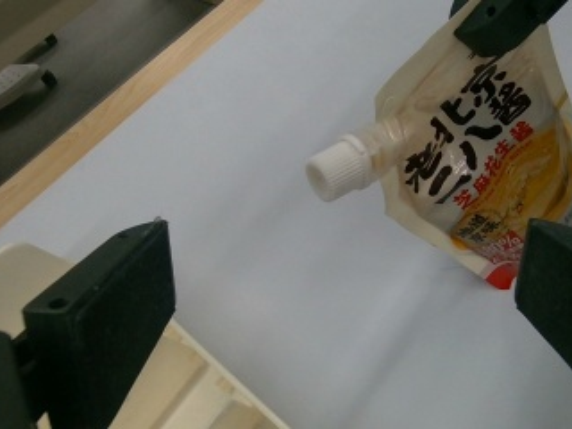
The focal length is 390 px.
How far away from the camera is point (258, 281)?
0.265m

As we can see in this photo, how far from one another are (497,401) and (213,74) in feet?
1.194

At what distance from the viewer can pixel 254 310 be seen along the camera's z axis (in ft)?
0.836

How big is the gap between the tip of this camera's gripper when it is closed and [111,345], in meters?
0.065

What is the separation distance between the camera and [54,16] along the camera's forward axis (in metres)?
1.125

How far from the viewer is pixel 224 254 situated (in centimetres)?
28.3

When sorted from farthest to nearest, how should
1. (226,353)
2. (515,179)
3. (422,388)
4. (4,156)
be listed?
(4,156)
(226,353)
(422,388)
(515,179)

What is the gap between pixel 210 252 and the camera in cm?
28.7

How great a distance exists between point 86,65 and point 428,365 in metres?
1.736

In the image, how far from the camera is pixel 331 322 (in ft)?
0.781

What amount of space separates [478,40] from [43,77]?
176.6cm

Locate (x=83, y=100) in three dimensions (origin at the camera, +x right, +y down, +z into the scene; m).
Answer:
(-0.743, -0.417, 1.450)

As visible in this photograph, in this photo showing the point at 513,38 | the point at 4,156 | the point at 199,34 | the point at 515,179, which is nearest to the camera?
the point at 513,38

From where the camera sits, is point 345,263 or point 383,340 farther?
point 345,263

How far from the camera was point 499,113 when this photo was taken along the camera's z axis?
15.5 cm

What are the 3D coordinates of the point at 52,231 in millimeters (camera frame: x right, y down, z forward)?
(-199, 15, 339)

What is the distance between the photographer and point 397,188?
15.9cm

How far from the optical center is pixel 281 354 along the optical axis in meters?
0.236

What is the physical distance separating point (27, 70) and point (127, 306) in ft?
5.731

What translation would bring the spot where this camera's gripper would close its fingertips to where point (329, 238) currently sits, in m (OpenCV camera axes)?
(0.016, 0.009, 0.155)

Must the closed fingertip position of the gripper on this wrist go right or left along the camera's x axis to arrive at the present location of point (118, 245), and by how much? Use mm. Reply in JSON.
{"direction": "left", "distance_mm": 49}

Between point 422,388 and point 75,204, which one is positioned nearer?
point 422,388

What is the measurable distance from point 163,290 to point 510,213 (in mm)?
168

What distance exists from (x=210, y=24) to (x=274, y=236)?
12.82 inches

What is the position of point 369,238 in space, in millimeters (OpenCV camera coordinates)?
(56, 16, 261)

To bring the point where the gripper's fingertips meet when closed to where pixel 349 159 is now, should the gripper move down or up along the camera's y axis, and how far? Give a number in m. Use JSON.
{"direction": "up", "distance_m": 0.027}

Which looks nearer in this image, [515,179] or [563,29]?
[515,179]
